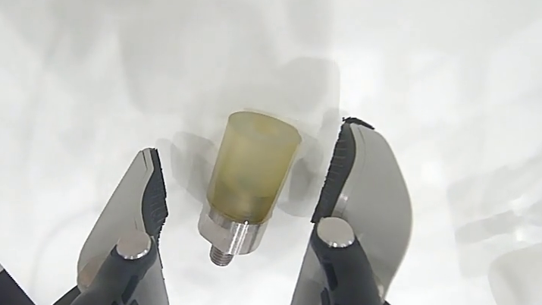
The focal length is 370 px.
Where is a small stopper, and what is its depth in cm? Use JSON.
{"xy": [246, 183], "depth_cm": 12.4}
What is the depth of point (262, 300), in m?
0.177
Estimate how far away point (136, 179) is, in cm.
11.4
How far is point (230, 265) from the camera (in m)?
0.169
